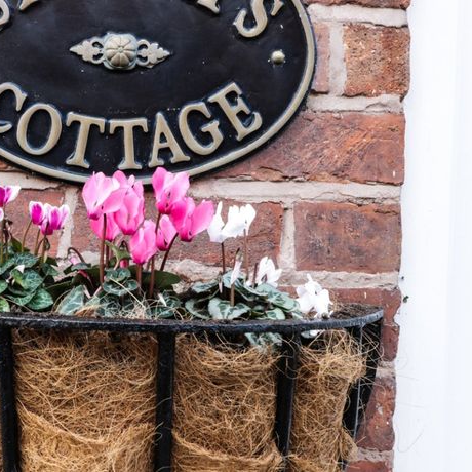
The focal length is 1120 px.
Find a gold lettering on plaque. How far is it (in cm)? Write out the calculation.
Pixel: (236, 110)
Endpoints: (222, 88), (251, 131)
Span in pixels = √((251 - 222)² + (131 - 88)²) = 52 px
Actual span ≈ 5.8 cm
Depth = focal length × actual span / span in pixels = 1120 × 5.8 / 52 = 124.9 cm
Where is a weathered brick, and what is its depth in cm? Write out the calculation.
Pixel: (201, 244)
Endpoints: (72, 234), (281, 236)
Span in pixels = √((281 - 72)² + (236 - 234)²) = 209 px
Actual span ≈ 23.8 cm
Depth = focal length × actual span / span in pixels = 1120 × 23.8 / 209 = 127.5 cm
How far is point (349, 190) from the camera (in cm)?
127.9
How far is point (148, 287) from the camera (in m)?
1.021
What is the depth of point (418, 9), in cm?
133.0
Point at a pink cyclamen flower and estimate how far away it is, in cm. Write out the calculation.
Pixel: (129, 205)
Endpoints: (129, 178), (130, 235)
Span in pixels = √((130 - 129)² + (235 - 178)²) = 57 px
Actual span ≈ 5.0 cm
Depth = focal length × actual span / span in pixels = 1120 × 5.0 / 57 = 98.2 cm
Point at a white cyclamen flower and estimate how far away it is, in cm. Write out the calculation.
Pixel: (232, 224)
Endpoints: (208, 235), (254, 209)
Span in pixels = √((254 - 208)² + (235 - 209)²) = 53 px
Actual span ≈ 4.8 cm
Depth = focal length × actual span / span in pixels = 1120 × 4.8 / 53 = 101.4 cm
